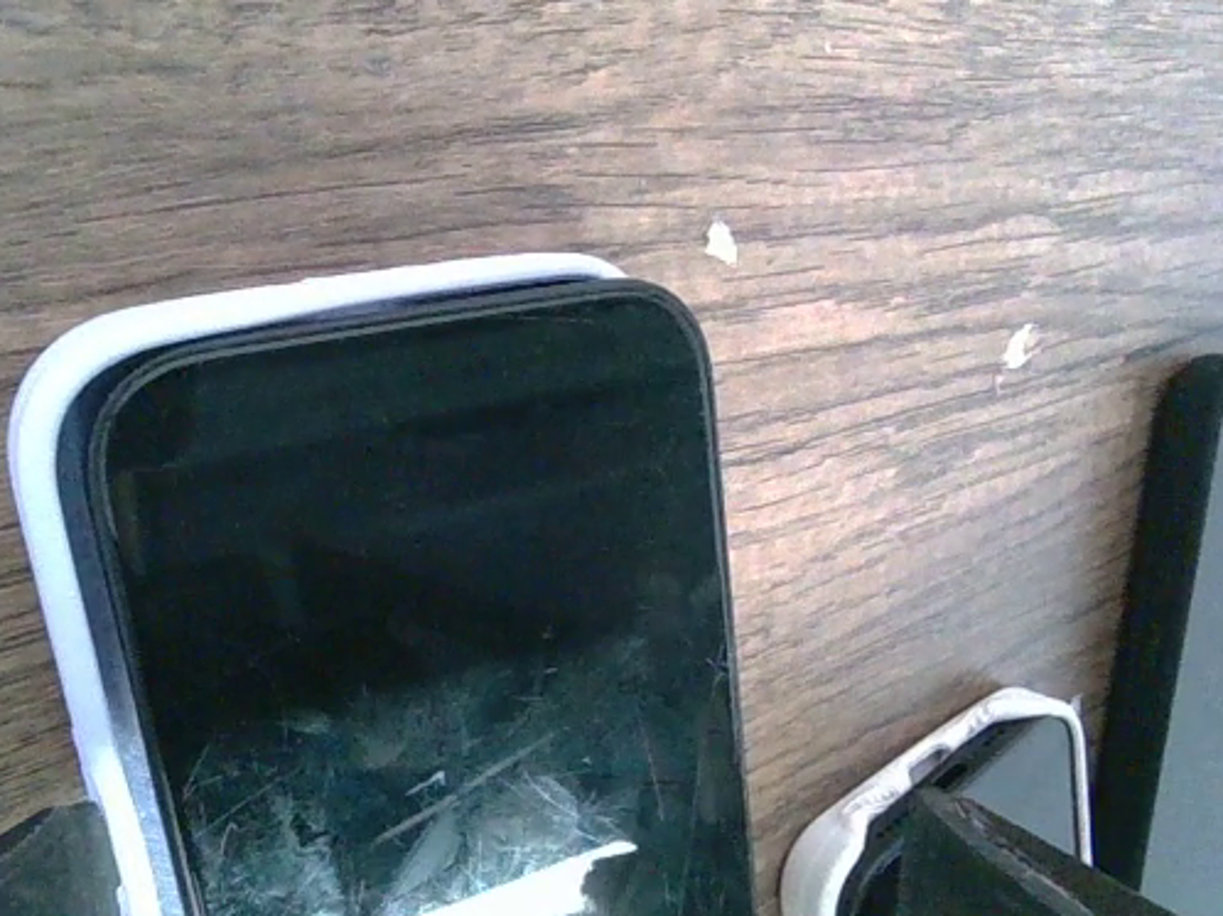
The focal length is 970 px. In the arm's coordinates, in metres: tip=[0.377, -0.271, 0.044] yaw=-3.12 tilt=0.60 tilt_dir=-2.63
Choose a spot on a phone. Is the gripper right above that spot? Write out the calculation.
Phone: pixel (396, 642)
Going straight down, the gripper lands at: (432, 795)
Offset right in the image ≈ -0.005 m
Offset up in the image ≈ 0.019 m
Image right, in the arm's axes = (cos(yaw), sin(yaw)) = (cos(-3.12), sin(-3.12)) = (-1.000, -0.022)
Image up, in the arm's axes = (-sin(yaw), cos(yaw)) = (0.022, -1.000)
Move = offset right × image right + offset up × image up = -0.005 × (-1.000, -0.022) + 0.019 × (0.022, -1.000) = (0.005, -0.019) m
Goal = tip + move = (0.377, -0.271) + (0.005, -0.019) = (0.382, -0.290) m
Distance to move = √(0.005² + (-0.019)²) = 0.01965 m
Lined up (within 0.02 m)? 0.01965 < 0.02, so yes
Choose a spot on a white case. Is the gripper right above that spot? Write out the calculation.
White case: pixel (826, 850)
Going straight down, the gripper lands at: (432, 795)
Offset right in the image ≈ 0.078 m
Offset up in the image ≈ -0.035 m
Image right, in the arm's axes = (cos(yaw), sin(yaw)) = (cos(-3.12), sin(-3.12)) = (-1.000, -0.022)
Image up, in the arm's axes = (-sin(yaw), cos(yaw)) = (0.022, -1.000)
Move = offset right × image right + offset up × image up = 0.078 × (-1.000, -0.022) + (-0.035) × (0.022, -1.000) = (-0.079, 0.033) m
Goal = tip + move = (0.377, -0.271) + (-0.079, 0.033) = (0.298, -0.238) m
Distance to move = √((-0.079)² + 0.033²) = 0.086 m
Lined up (within 0.02 m)? 0.086 ≥ 0.02, so no
